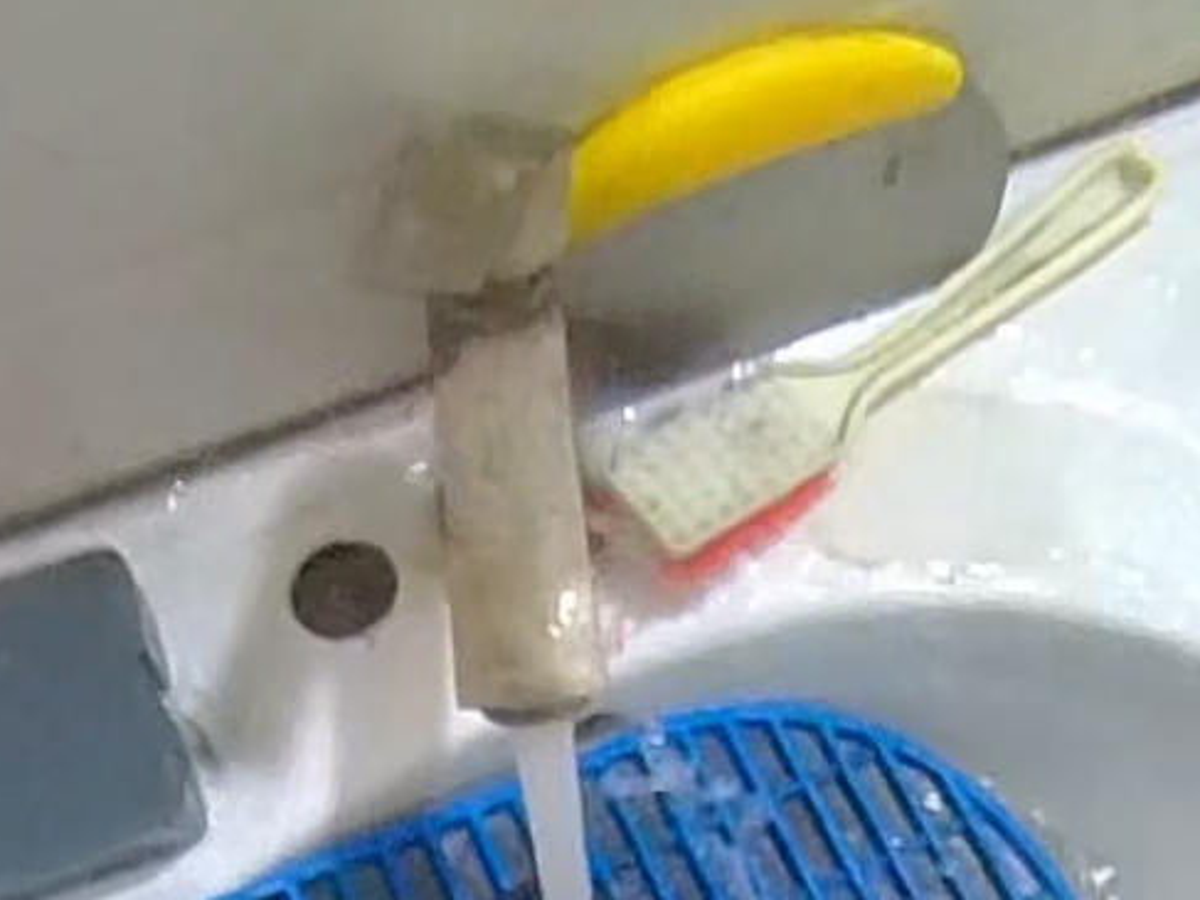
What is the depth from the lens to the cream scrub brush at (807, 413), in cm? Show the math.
Opposite edges: (593, 526), (1161, 189)
Physical span across the view ≈ 18.7 cm
Span in the image = √((1161 − 593)² + (526 − 189)²) = 660 px
Focal length ≈ 1670 px
Depth = focal length × physical span ÷ span in the image = 1670 × 18.7 ÷ 660 = 47.3 cm
